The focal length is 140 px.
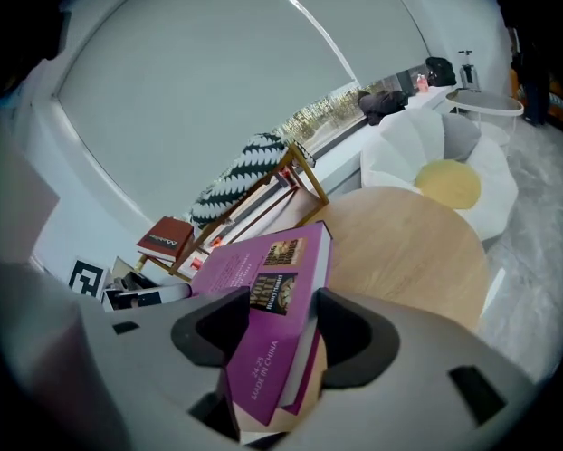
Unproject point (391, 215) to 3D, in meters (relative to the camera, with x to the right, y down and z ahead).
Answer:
(0.283, -0.026, 0.295)

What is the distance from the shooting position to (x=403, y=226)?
10.14 inches

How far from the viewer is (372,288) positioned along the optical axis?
23.1 centimetres

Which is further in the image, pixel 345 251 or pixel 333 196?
pixel 333 196

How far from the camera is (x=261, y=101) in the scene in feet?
1.988

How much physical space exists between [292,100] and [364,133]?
555mm

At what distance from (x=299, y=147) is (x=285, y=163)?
0.362 ft

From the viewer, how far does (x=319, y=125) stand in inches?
36.73

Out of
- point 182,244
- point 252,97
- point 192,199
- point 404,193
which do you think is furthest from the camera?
point 192,199

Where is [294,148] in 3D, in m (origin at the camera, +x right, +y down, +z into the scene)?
(0.039, -0.233, 0.376)

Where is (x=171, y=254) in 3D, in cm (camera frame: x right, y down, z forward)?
(-41.5, 10.9, 43.1)

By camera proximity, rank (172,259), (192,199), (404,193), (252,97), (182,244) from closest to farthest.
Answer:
(404,193), (172,259), (182,244), (252,97), (192,199)

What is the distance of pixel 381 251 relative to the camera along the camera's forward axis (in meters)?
0.264

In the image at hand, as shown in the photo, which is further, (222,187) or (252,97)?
(252,97)

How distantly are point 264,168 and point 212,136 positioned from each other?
22.99 inches

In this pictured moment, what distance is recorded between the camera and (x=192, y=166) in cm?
69.9

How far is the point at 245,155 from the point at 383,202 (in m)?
0.403

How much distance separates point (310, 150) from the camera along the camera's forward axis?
3.183ft

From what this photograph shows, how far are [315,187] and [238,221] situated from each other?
0.761 m

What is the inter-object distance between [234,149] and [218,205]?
548 millimetres

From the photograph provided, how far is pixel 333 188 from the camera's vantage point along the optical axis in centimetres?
78.7

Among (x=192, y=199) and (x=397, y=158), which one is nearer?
(x=397, y=158)

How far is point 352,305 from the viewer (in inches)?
2.42
